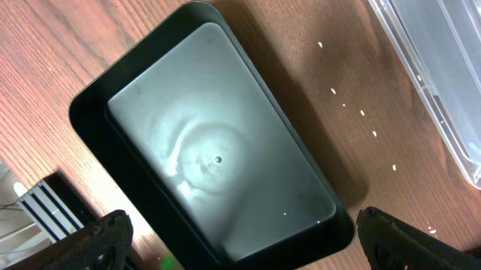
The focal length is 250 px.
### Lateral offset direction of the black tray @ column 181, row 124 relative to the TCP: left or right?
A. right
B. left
B.

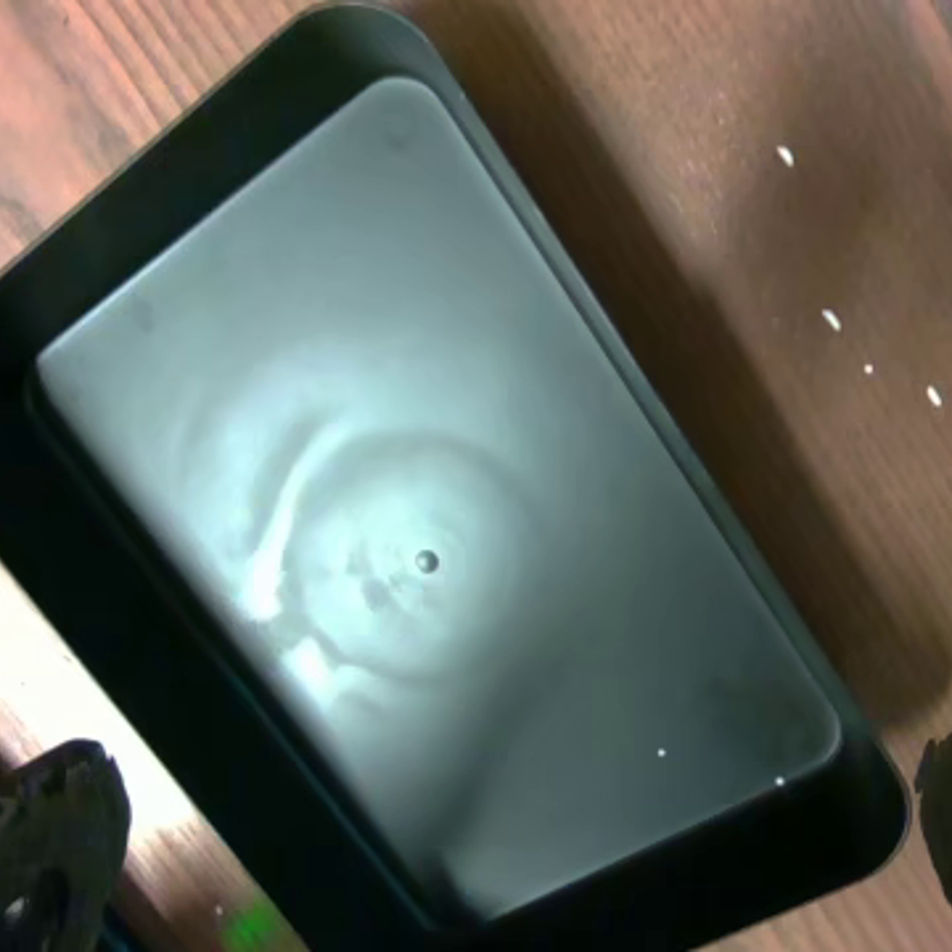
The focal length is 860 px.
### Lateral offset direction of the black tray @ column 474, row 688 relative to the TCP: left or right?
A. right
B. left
B.

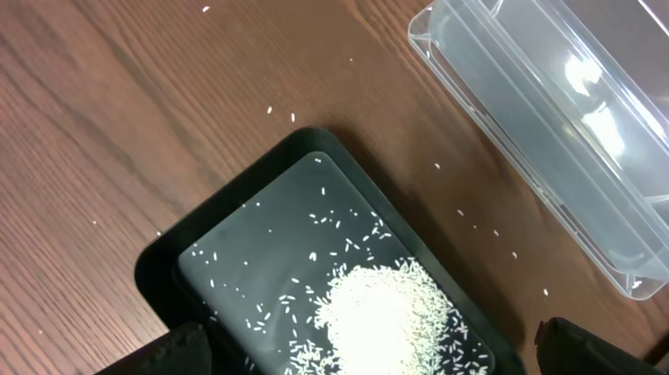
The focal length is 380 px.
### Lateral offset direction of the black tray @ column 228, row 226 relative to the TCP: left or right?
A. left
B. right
A.

